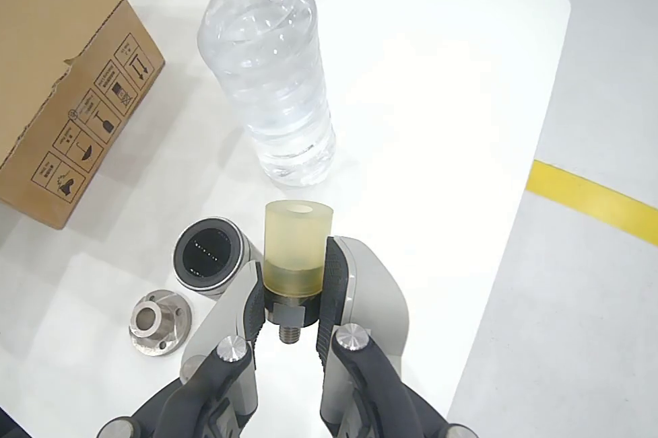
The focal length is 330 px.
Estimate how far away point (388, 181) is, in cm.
27.5
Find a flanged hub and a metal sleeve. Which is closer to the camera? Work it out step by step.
Flanged hub: pixel (158, 324), depth ≈ 25.0 cm
Metal sleeve: pixel (210, 254), depth ≈ 22.7 cm
Depths: 22.7 < 25.0
Answer: metal sleeve
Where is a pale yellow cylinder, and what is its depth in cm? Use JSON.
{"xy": [295, 245], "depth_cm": 10.8}
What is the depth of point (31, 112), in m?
0.183
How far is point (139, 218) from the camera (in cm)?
32.0
